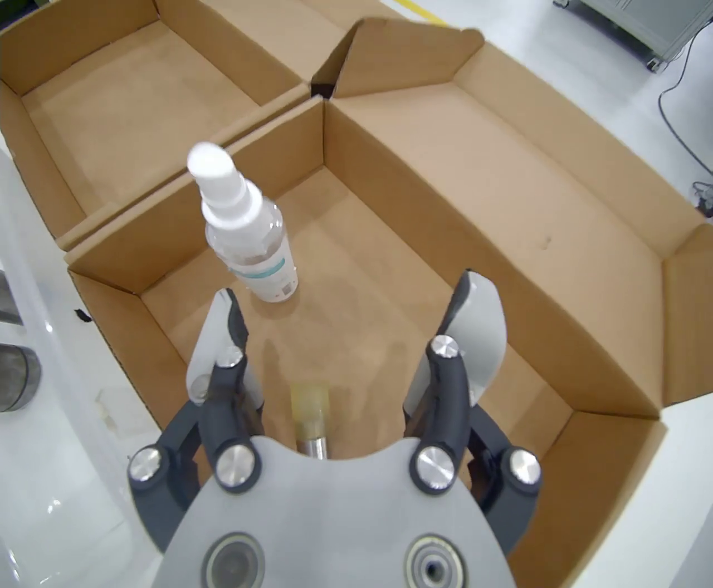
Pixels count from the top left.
The camera is separated from point column 289, row 505 by 2.0 inches.
Point column 60, row 298 is at a depth of 5.9 inches.
The camera sees point column 566, row 243 at a depth of 7.6 inches.
Of point column 535, row 87 and point column 467, row 260, the one nearer the lens is point column 467, row 260.
